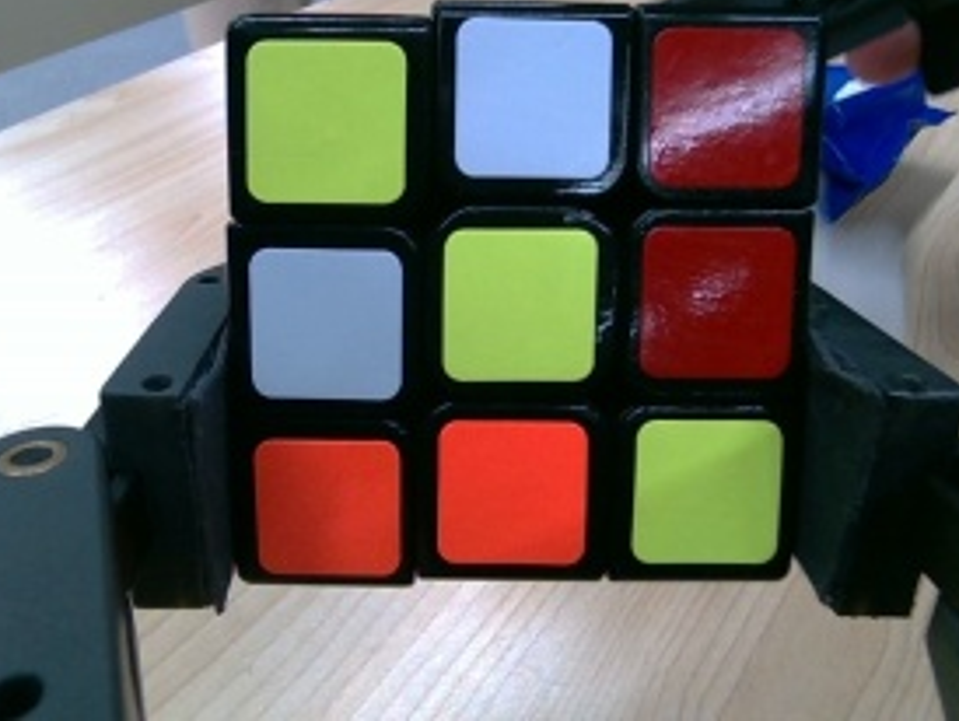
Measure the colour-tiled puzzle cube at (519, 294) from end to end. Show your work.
Actual size ≈ 6.0 cm
Edge pixels: (232, 294), (803, 294)
Size in the image = 803 - 232 = 571 px
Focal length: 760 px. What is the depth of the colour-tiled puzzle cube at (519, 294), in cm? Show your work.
Distance from the camera = focal length × actual size / size in the image = 760 × 6.0 / 571 = 8.0 cm
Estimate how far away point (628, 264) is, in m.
0.08
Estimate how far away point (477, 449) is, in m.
0.08
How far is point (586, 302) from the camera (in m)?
0.08
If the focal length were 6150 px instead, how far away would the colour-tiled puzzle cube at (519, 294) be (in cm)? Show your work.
Distance from the camera = focal length × actual size / size in the image = 6150 × 6.0 / 571 = 64.6 cm
